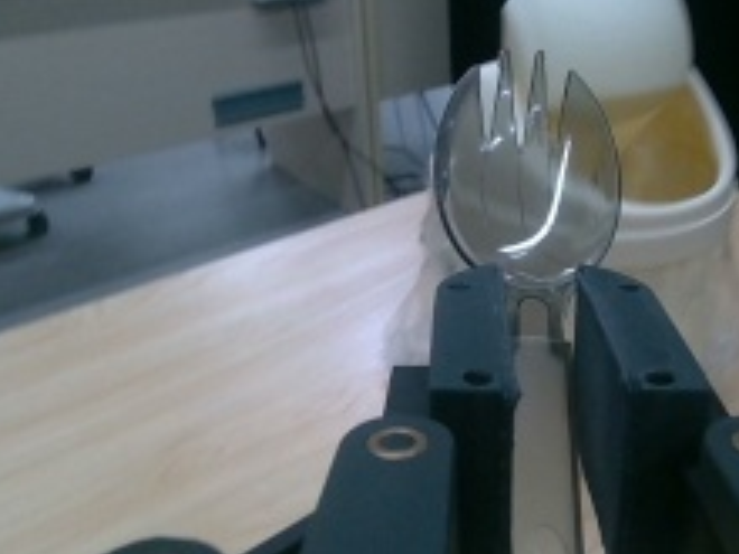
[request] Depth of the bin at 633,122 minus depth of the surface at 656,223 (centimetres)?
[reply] 4.5
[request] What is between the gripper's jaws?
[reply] A spork is held between the gripper's jaws.
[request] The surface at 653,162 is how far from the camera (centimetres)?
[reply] 33.4
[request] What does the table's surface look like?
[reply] The table has a pale surface with a wood-grain look.
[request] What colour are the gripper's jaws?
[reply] The gripper's jaws are a dark navy blue, almost black.
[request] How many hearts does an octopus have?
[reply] An octopus has three hearts.
